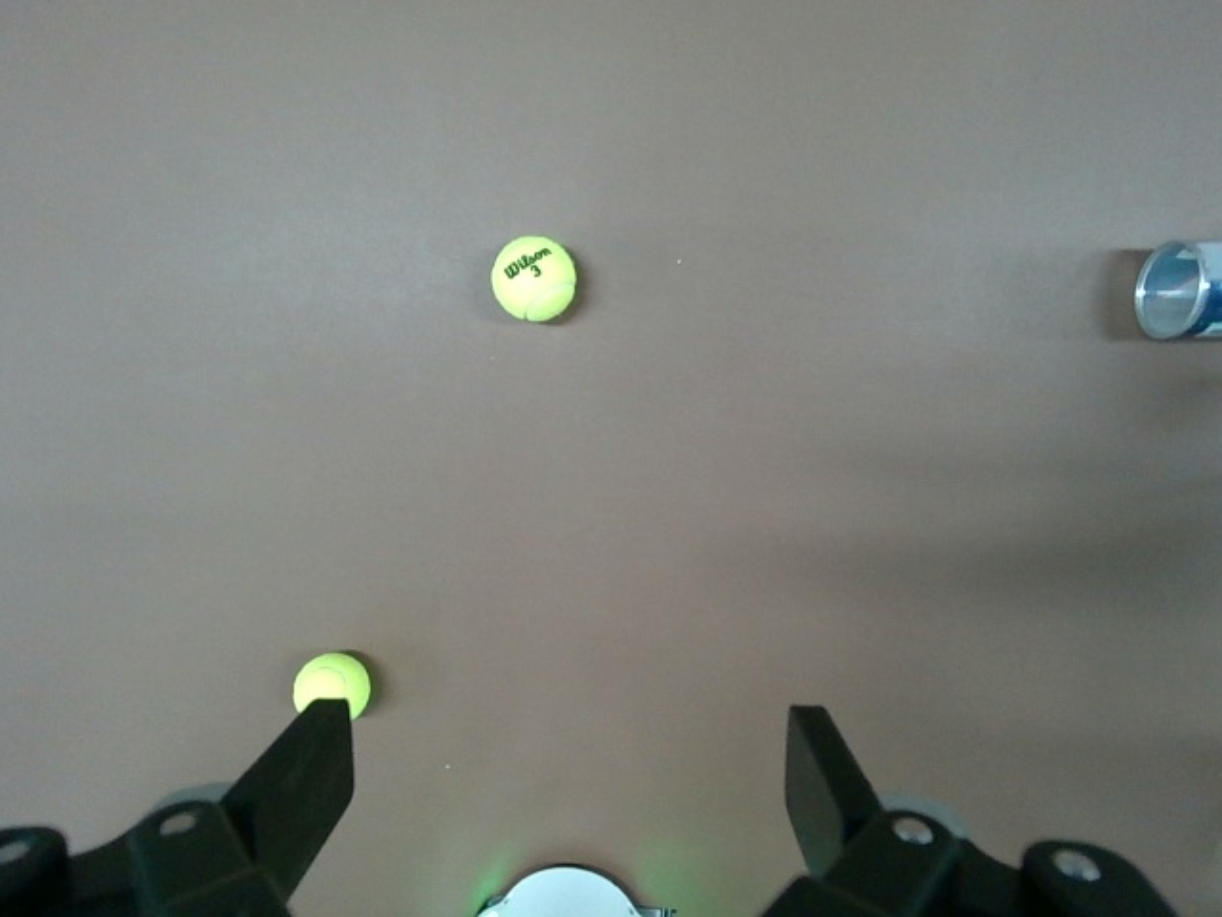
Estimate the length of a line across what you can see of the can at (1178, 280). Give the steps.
True size ≈ 7.7 cm
Endpoints: (1178, 241), (1178, 337)
Apparent size = 337 − 241 = 96 px
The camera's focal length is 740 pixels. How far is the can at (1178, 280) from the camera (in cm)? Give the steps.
Distance from the camera = focal length × true size ÷ apparent size = 740 × 7.7 ÷ 96 = 59.4 cm
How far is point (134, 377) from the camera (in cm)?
67.8
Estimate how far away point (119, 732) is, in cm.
74.0
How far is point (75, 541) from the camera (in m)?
0.708
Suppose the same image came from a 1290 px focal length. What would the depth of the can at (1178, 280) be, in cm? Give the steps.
Distance from the camera = focal length × true size ÷ apparent size = 1290 × 7.7 ÷ 96 = 103.5 cm
